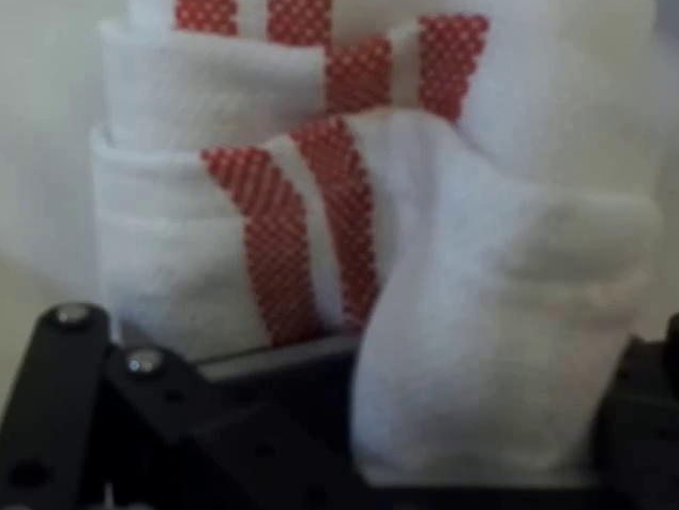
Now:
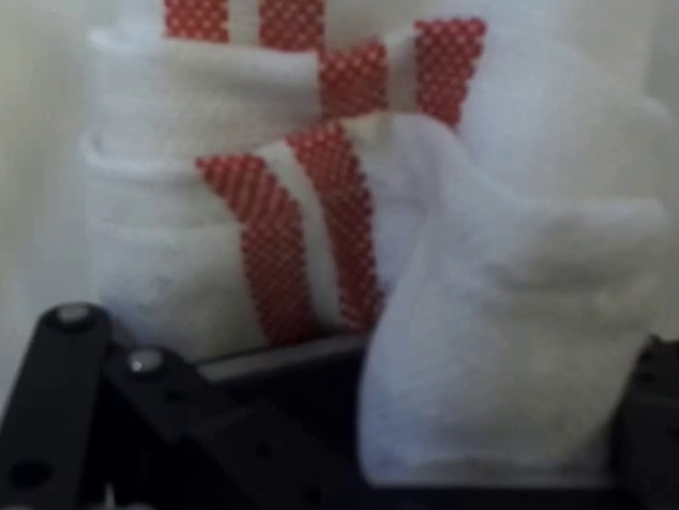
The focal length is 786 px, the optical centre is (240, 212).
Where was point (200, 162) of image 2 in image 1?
moved
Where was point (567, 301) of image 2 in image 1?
moved
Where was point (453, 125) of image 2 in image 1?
moved
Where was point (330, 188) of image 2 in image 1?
moved
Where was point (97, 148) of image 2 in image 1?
moved
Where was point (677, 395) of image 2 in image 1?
on the gripper
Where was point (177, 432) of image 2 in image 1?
on the gripper
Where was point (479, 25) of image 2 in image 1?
moved
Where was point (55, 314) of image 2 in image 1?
on the gripper
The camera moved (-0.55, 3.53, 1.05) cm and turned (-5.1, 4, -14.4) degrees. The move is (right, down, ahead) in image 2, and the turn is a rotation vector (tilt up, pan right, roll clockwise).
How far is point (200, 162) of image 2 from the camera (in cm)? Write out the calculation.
Same point in image 1: it moved, so can't triangulate
Depth by eye ≈ 12.7 cm
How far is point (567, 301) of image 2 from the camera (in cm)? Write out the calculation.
Same point in image 1: it moved, so can't triangulate
Depth by eye ≈ 10.7 cm
